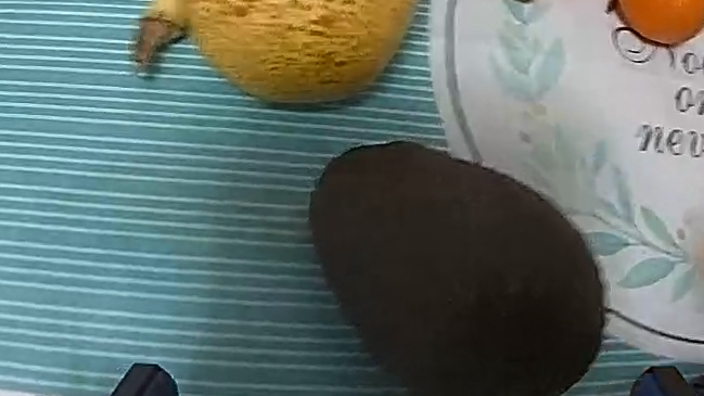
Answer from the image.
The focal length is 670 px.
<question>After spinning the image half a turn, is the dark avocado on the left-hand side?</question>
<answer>yes</answer>
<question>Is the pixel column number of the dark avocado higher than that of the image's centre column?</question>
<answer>yes</answer>
